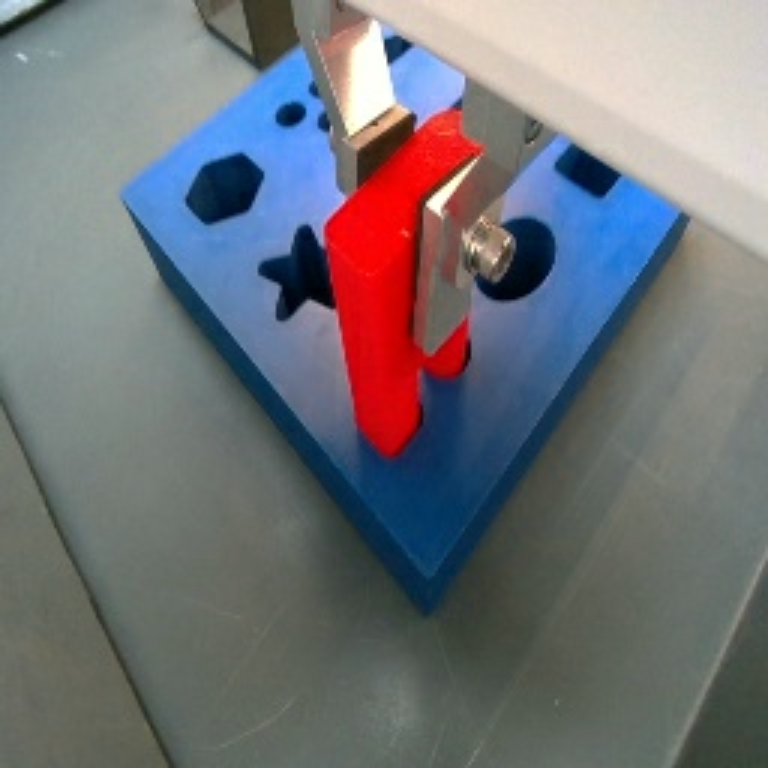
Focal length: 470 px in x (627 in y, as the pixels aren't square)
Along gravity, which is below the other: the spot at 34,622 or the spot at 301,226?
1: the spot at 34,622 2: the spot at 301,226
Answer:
1
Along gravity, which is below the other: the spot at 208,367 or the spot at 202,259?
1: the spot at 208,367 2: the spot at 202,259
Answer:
1
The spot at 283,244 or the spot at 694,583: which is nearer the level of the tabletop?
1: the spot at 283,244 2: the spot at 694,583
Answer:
2
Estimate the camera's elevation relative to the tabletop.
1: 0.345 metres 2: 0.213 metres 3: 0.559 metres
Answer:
2
